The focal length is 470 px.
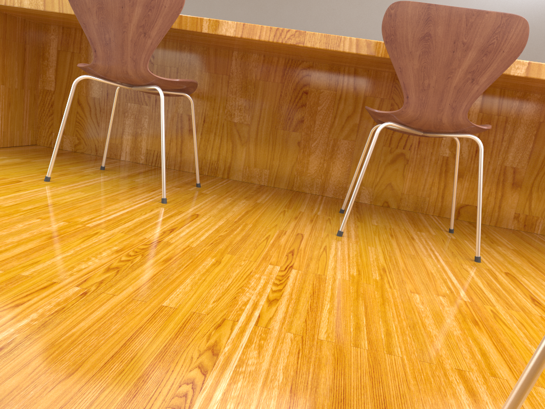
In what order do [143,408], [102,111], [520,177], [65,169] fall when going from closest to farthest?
1. [143,408]
2. [65,169]
3. [520,177]
4. [102,111]

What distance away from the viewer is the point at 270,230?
137 centimetres

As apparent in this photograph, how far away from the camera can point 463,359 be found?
767mm

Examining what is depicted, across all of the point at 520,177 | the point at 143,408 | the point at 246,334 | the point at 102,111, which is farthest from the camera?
the point at 102,111

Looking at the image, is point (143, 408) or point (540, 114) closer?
point (143, 408)

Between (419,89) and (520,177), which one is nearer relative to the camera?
(419,89)

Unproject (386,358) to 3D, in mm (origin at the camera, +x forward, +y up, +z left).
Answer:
(731, -238, -176)

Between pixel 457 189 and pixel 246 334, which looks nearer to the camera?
pixel 246 334

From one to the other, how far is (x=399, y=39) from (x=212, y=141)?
3.41ft

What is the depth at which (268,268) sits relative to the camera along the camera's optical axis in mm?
1051

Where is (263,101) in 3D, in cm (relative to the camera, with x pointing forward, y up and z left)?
(206, 45, 4)

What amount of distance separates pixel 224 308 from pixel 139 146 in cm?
154

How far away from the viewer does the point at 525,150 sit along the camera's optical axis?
1.93m

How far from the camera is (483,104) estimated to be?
6.31 feet

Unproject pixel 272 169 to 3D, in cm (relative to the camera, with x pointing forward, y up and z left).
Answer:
(211, 16, 0)

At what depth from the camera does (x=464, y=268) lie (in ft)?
4.24

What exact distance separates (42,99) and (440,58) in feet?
5.91

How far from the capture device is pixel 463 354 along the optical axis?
2.56ft

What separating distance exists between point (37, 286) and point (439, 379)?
655 millimetres

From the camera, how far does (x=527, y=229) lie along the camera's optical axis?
1.98m

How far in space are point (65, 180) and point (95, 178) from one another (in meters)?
0.12

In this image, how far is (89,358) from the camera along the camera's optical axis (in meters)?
0.61

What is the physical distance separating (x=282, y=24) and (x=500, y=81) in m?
0.91
